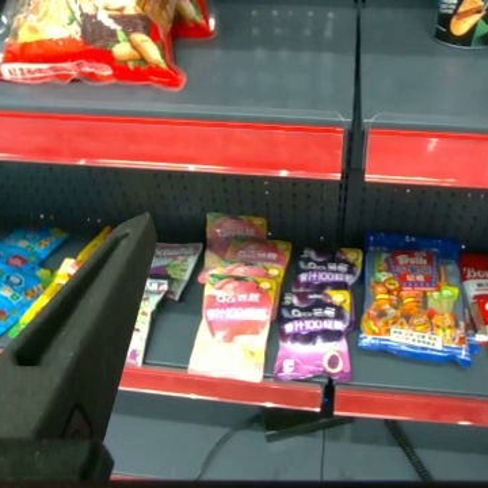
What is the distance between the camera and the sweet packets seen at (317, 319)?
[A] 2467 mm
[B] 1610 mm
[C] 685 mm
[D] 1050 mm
C
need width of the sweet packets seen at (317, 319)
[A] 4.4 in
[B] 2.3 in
A
